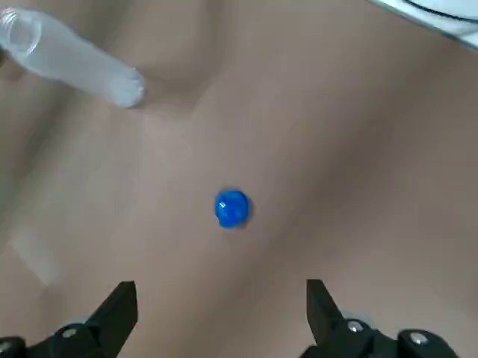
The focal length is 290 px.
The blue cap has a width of 7.0 centimetres.
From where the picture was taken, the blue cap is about 49.6 centimetres away.
